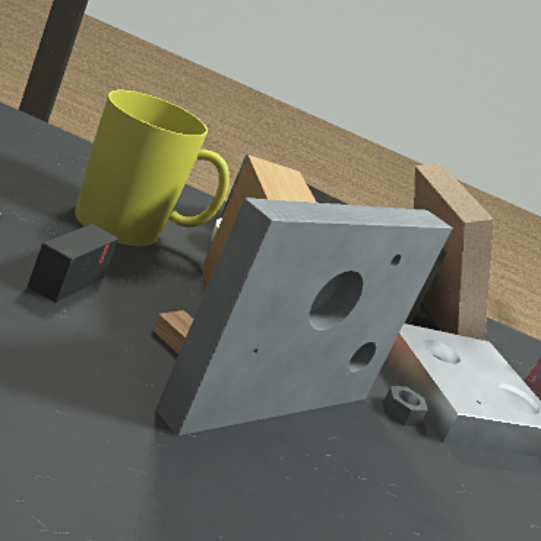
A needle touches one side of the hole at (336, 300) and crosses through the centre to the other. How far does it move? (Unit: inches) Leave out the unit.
2.0
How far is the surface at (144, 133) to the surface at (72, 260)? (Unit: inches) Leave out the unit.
6.2
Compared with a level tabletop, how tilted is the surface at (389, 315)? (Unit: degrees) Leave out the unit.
90
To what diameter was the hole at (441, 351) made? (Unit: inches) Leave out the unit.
1.5
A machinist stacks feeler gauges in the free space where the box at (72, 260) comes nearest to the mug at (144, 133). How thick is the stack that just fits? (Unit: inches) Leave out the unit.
2.7
